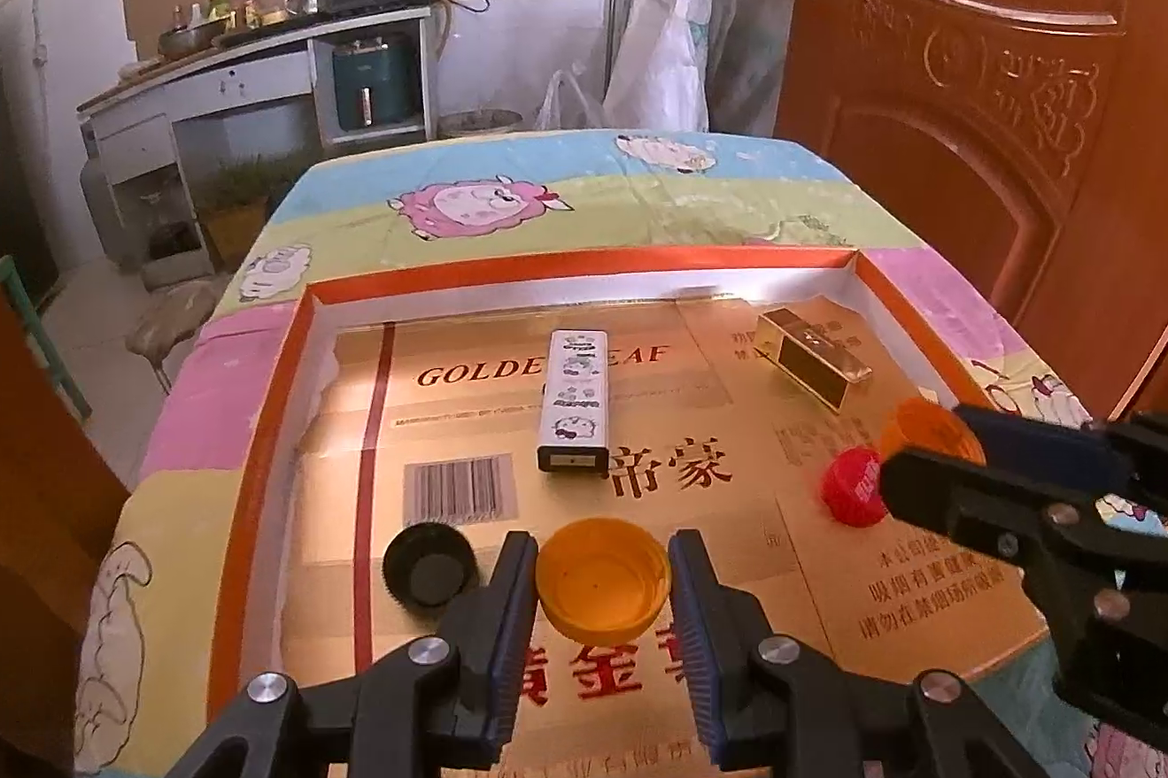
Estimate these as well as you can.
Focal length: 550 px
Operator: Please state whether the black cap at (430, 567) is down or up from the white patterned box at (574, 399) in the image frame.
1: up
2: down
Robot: 2
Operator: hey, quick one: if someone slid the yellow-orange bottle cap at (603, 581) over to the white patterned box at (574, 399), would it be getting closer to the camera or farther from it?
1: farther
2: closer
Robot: 1
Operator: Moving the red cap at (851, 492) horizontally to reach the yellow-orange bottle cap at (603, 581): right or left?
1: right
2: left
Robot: 2
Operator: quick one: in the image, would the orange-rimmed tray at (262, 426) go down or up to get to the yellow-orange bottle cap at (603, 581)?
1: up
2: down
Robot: 2
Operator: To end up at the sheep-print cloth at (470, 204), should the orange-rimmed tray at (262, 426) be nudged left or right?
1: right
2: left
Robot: 1
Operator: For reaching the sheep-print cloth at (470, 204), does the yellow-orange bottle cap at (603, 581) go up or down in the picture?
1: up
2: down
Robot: 1
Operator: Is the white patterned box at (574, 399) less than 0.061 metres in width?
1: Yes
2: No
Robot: 1
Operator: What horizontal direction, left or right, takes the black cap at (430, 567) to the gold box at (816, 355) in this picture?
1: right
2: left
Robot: 1
